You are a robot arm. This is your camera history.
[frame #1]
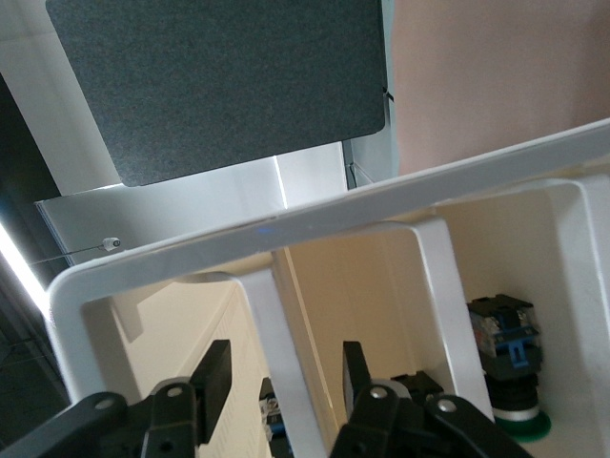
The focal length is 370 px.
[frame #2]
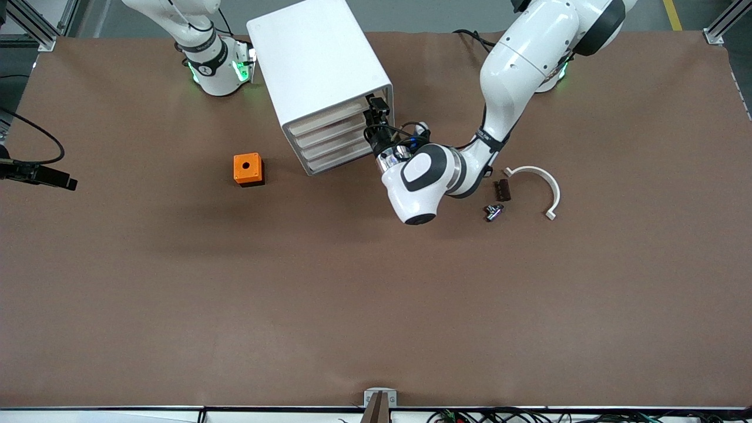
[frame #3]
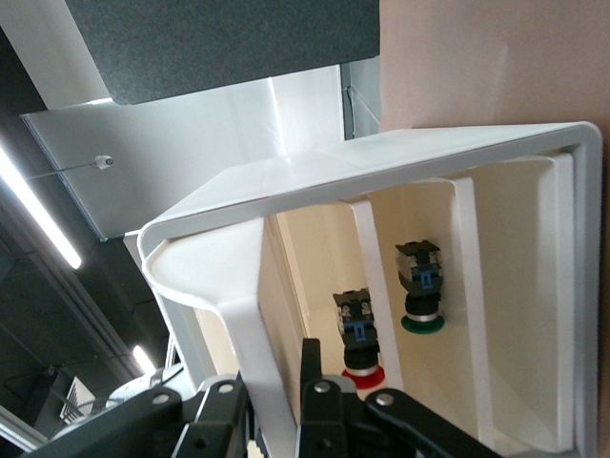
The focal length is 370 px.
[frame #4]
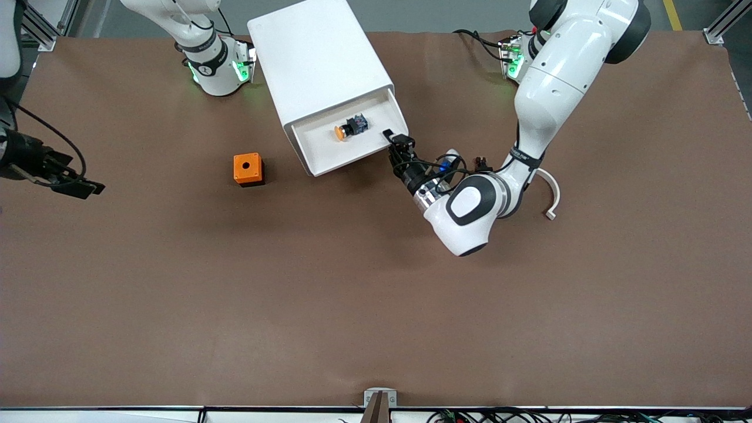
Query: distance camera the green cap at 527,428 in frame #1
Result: ~21.0 cm
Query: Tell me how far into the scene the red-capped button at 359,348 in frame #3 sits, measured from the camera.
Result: ~31.1 cm
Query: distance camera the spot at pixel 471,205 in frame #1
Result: ~22.6 cm
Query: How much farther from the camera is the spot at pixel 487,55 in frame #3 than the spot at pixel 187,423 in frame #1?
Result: 23.8 cm
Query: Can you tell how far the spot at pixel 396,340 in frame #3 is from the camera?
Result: ~26.3 cm
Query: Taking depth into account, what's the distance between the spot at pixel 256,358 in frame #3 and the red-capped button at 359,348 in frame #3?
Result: ~20.5 cm
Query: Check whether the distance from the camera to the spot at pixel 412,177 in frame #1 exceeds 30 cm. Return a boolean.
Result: false
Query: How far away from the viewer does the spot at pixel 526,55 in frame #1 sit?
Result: ~28.5 cm
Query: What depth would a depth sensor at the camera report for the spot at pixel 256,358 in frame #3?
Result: ~12.3 cm
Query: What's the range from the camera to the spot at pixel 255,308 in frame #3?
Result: ~11.8 cm
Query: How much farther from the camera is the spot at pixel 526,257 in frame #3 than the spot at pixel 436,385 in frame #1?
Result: 10.5 cm
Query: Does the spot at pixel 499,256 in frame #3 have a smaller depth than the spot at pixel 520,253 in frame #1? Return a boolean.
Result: false
